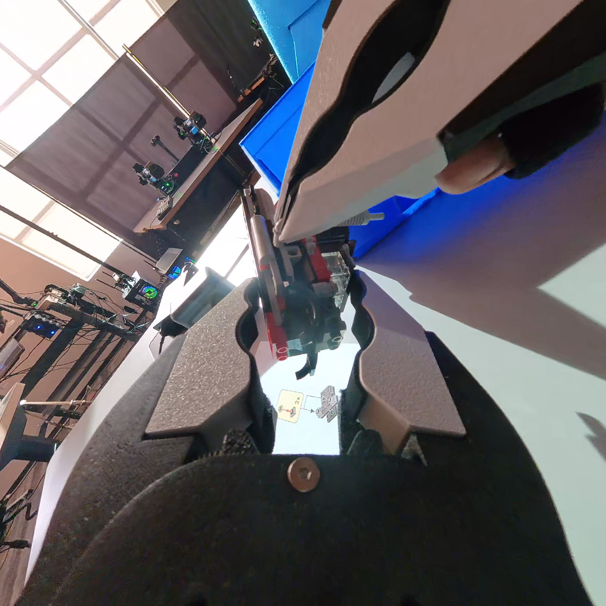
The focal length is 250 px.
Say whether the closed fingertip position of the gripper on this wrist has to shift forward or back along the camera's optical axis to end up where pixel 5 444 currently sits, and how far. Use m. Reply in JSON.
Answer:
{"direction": "forward", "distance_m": 0.722}

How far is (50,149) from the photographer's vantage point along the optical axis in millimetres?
2456

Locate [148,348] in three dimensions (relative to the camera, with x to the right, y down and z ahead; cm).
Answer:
(-27.9, 8.3, 46.1)

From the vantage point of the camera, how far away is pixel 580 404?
0.12 m

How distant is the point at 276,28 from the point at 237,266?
452mm

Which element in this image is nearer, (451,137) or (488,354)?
(451,137)

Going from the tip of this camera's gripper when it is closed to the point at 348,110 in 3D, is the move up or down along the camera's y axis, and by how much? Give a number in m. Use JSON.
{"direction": "up", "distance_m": 0.048}

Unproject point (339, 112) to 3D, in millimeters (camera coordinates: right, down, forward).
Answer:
(12, -63, 84)

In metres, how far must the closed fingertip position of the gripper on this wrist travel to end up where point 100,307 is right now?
3.17

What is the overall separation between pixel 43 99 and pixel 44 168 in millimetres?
835

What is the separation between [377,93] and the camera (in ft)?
0.30

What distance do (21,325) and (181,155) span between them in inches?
98.00

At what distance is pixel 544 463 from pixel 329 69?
180 mm

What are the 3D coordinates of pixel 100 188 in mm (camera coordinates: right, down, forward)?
(-2165, -1227, 2719)

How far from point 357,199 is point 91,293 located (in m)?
3.11

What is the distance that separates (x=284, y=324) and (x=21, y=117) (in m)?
4.16

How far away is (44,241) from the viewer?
2.79 meters

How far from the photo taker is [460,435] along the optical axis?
0.06 m

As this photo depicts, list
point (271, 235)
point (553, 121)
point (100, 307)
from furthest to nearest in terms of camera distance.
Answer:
point (100, 307), point (271, 235), point (553, 121)

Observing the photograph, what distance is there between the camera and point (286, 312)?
11.0cm

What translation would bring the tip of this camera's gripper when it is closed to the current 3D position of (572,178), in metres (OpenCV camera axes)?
(0.179, -0.067, 0.017)

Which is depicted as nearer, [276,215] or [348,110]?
[348,110]

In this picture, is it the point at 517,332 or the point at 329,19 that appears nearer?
the point at 329,19

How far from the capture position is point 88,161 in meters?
2.64

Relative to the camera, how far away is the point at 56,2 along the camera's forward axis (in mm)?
2542

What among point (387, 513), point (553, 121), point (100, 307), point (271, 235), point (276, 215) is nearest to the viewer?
point (387, 513)

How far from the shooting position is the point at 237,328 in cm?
9.4
